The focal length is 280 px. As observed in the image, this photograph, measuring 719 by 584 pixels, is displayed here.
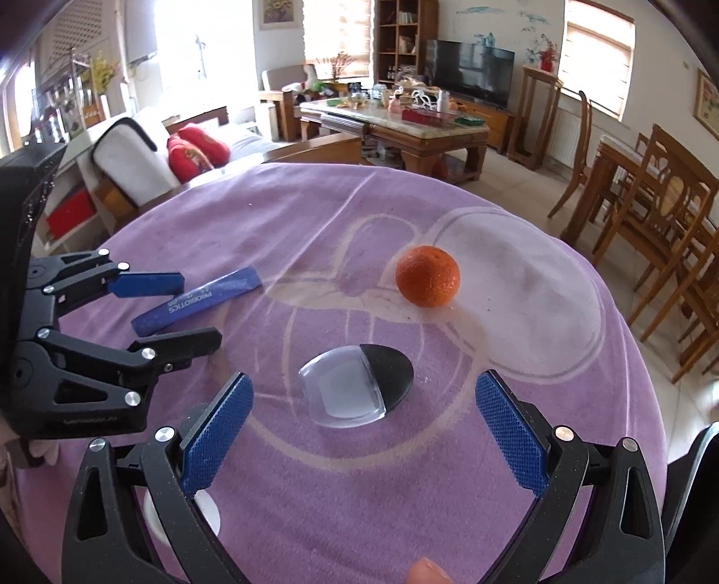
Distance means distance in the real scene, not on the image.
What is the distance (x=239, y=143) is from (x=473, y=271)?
197.5 cm

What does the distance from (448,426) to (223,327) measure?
13.7 centimetres

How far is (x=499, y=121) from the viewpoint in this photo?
2.254 m

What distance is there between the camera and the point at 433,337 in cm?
15.0

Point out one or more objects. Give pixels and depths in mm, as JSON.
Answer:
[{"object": "black lid", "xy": [393, 376], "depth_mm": 129}, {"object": "small white round lid", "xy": [207, 507], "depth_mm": 86}, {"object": "orange", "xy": [427, 282], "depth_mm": 150}]

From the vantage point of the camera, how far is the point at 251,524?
85 mm

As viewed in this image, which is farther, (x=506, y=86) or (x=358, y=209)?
(x=506, y=86)

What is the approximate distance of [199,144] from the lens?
3.740ft

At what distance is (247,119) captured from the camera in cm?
261.9

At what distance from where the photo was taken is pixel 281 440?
0.113 m

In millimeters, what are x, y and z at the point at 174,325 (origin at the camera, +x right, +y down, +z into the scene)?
(-122, 16, 153)

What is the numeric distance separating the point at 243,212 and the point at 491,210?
0.754 ft

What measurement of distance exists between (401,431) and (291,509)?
0.203 ft

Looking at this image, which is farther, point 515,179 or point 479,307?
point 515,179

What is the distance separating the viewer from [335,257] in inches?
7.56

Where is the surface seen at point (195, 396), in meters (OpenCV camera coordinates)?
(-0.088, 0.051, 0.124)

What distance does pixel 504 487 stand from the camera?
0.095 meters

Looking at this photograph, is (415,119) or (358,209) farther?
(415,119)
